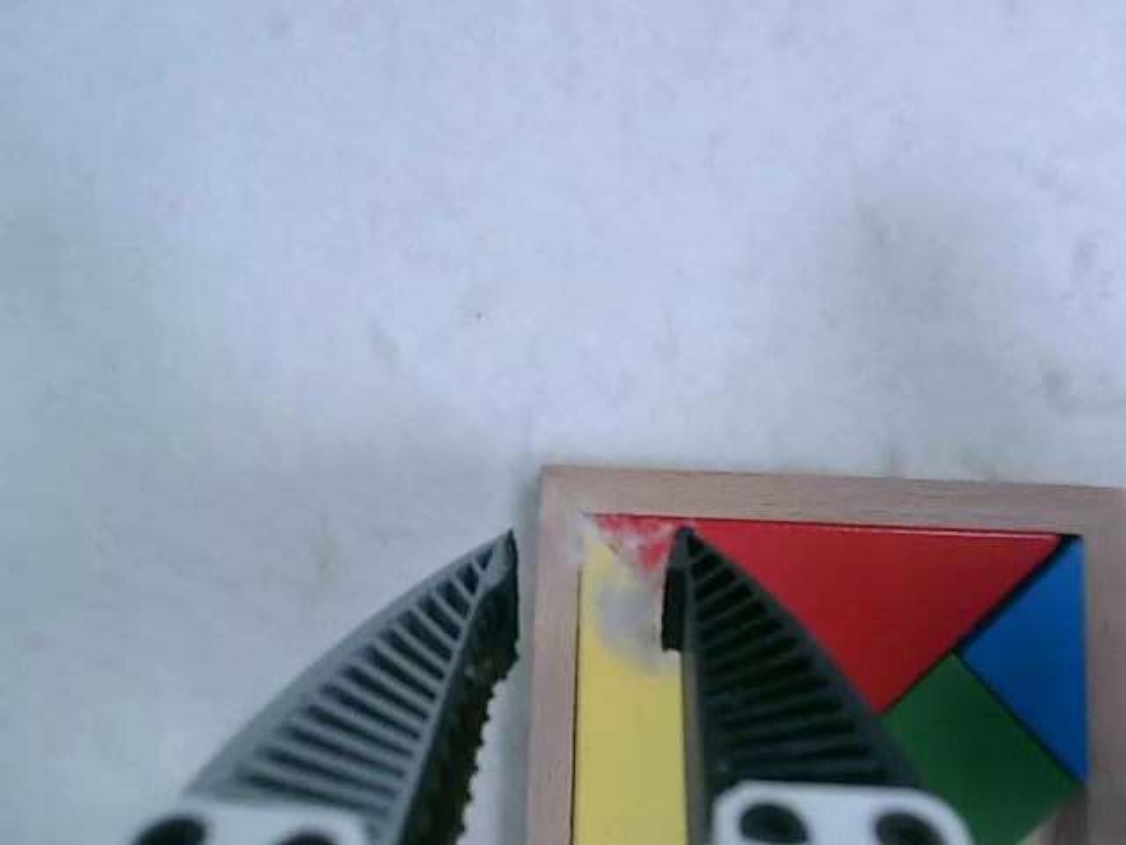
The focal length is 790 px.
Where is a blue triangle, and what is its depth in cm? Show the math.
Position in the image: (1026, 655)
Opposite edges: (966, 662), (1084, 660)
Apparent size = √((1084 - 966)² + (662 - 660)²) = 118 px
Physical size ≈ 2.3 cm
Depth = focal length · physical size / apparent size = 790 · 2.3 / 118 = 15.4 cm
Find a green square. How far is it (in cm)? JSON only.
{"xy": [975, 757], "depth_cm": 15.5}
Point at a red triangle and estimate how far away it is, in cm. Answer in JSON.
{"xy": [889, 597], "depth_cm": 15.9}
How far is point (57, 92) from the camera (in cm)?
18.5
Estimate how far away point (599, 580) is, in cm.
16.2
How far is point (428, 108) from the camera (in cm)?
18.1
